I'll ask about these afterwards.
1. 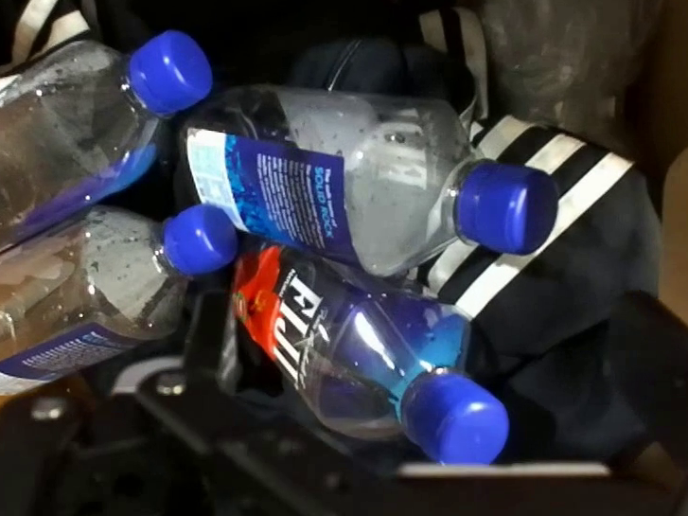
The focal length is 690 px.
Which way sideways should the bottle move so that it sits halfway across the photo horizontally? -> right
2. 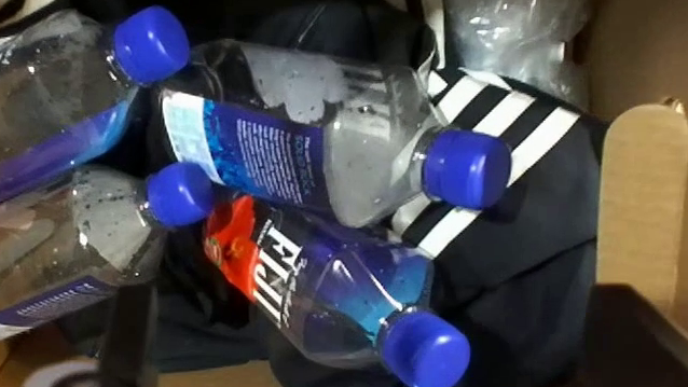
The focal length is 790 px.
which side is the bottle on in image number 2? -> left
